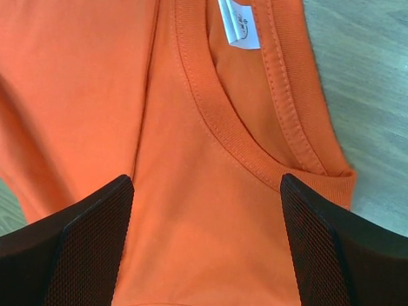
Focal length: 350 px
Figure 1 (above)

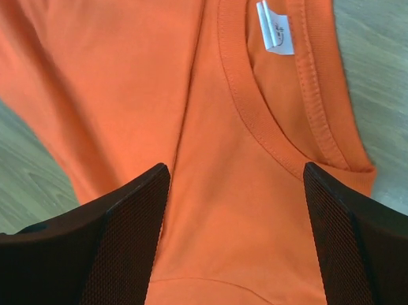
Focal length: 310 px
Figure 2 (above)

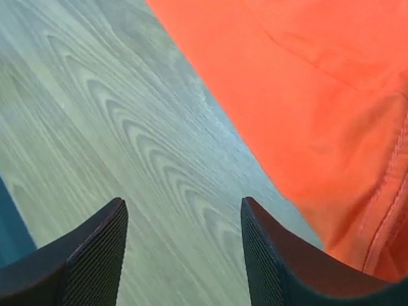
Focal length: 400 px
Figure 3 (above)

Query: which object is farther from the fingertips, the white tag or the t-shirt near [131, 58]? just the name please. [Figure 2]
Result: The t-shirt
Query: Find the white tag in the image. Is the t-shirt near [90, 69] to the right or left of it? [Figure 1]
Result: Left
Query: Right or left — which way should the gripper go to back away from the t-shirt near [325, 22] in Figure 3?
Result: Left
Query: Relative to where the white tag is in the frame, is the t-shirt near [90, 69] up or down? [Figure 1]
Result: Down
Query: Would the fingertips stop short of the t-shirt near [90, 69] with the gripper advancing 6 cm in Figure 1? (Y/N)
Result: Y
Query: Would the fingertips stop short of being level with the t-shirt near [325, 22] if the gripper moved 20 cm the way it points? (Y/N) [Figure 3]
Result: N
